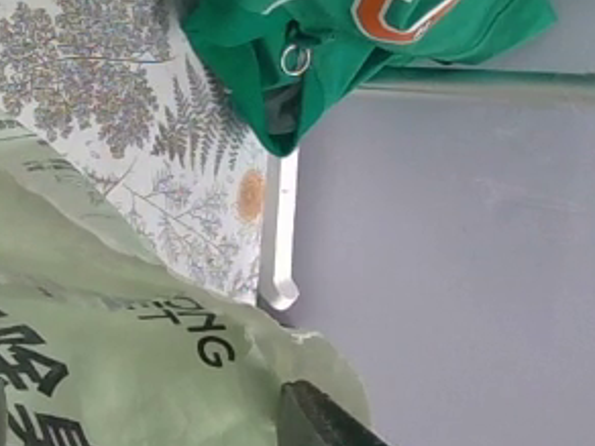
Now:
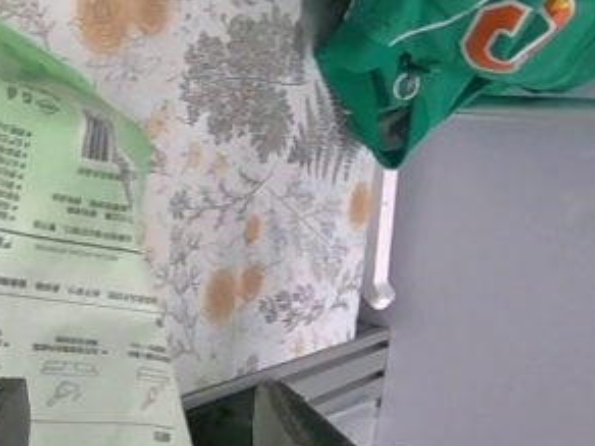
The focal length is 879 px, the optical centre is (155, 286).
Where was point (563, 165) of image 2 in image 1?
[480, 146]
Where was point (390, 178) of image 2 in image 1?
[287, 163]
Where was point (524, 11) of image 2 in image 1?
out of view
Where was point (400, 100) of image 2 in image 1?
[289, 76]
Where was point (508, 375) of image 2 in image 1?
[423, 381]
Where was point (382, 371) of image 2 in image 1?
hidden
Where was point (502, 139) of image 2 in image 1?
[413, 116]
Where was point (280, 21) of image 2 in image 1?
out of view
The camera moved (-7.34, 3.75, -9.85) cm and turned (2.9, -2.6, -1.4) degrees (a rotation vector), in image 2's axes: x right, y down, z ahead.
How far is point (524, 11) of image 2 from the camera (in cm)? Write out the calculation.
Match in image 1: out of view, so can't triangulate
Depth by eye ≈ 58.6 cm
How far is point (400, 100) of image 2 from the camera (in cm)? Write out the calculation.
Match in image 1: (289, 76)
Lens distortion: small
Corrected for the turn = (289, 76) rotated by (-2.9, 2.6, 1.4) degrees = (333, 125)
Disparity in x = 333 - 400 = -67 px
Pixels from centre = 333 - 155 = 178 px
Depth = (focal length * move right - pixels from centre * move ahead) / disparity = (879 * (-7.34) - 178 * (-9.85)) / (-67) = (-6451.86 - (-1753.3)) / (-67) = -4698.56 / (-67) = 70.1 cm
